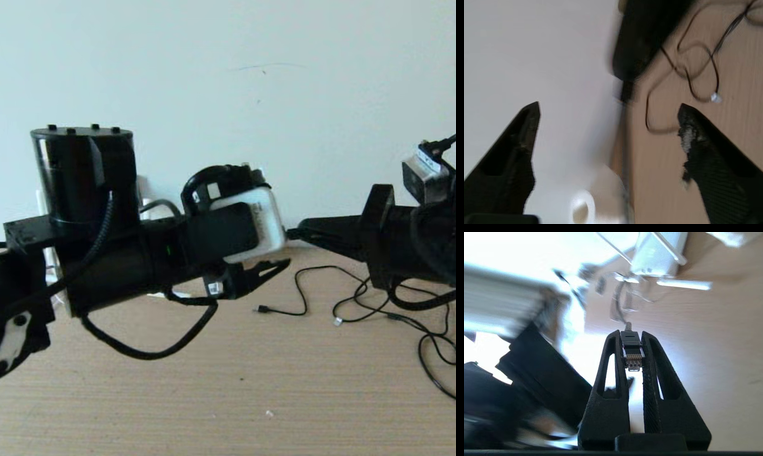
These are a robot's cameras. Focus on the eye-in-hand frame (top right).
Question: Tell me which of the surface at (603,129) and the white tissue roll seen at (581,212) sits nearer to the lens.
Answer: The white tissue roll seen at (581,212).

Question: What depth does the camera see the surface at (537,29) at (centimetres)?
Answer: Approx. 45.2 centimetres.

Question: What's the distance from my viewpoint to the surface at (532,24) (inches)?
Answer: Approx. 17.6 inches.

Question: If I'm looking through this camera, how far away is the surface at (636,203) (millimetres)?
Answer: Approx. 450 millimetres.

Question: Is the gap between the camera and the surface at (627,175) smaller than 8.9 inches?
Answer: No.

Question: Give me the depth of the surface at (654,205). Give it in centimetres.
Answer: Approx. 41.9 centimetres.

